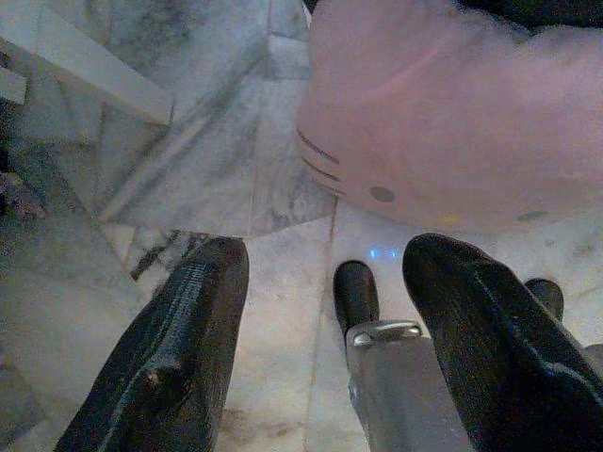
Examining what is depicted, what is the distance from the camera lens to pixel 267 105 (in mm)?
670

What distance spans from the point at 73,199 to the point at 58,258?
115 mm

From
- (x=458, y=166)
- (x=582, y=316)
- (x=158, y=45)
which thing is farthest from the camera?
(x=158, y=45)

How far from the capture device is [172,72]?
2.261 feet

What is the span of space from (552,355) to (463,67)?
329 mm

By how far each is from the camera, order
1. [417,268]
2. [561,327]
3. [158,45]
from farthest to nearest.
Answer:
1. [158,45]
2. [417,268]
3. [561,327]

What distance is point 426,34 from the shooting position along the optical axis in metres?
0.327

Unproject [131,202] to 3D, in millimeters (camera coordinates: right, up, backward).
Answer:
(-314, 41, -695)

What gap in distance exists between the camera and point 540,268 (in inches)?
24.05

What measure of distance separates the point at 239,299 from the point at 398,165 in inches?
14.07

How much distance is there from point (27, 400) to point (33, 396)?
0.014 m

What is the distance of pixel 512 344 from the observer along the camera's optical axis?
0.060m

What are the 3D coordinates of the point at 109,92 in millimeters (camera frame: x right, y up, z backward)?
(-259, 178, -508)

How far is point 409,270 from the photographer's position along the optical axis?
0.342 feet

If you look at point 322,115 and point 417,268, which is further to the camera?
point 322,115

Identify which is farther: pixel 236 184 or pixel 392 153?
pixel 236 184

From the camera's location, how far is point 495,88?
1.074ft

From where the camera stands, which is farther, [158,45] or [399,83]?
[158,45]

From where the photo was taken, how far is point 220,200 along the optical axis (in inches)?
26.63

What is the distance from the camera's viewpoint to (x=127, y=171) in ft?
2.284

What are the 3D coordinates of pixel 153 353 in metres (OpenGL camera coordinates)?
(-0.023, -0.020, -0.058)

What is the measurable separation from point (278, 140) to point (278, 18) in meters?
0.218

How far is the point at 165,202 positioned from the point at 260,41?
333 mm
